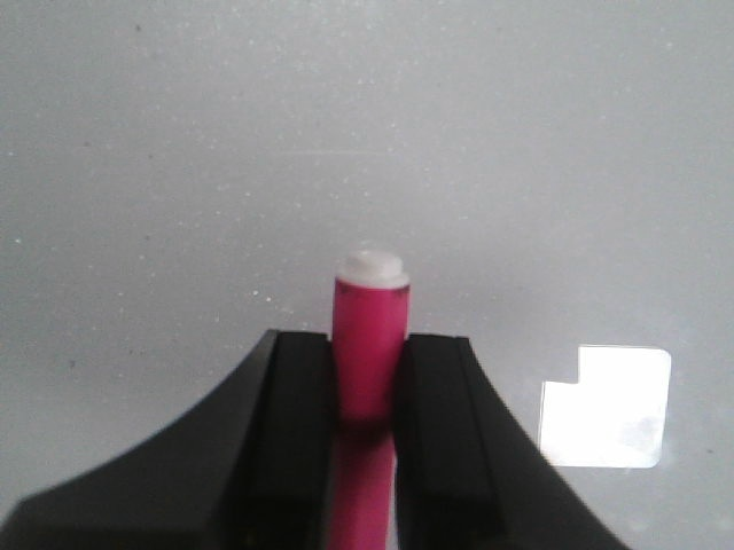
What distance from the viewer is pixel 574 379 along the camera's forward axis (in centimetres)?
14.2

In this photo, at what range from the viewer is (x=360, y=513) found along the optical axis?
0.370 feet

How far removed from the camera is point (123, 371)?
0.136 metres

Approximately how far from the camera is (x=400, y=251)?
0.442ft

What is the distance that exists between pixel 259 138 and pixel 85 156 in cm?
4.0

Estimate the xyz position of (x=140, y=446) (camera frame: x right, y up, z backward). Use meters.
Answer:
(-0.031, -0.027, -0.076)

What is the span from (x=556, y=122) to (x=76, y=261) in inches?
4.62

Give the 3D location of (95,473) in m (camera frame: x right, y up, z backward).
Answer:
(-0.034, -0.028, -0.070)

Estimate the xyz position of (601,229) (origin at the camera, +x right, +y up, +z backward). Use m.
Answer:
(0.056, 0.005, -0.136)

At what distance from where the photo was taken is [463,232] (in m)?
0.134

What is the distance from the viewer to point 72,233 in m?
0.132

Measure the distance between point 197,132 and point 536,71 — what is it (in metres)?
0.079

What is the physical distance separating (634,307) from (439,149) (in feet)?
0.207

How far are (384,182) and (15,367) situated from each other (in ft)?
0.323

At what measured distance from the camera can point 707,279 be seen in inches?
5.58

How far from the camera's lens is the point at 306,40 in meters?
0.128

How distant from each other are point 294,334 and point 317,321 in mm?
24

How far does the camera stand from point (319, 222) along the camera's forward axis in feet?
0.437
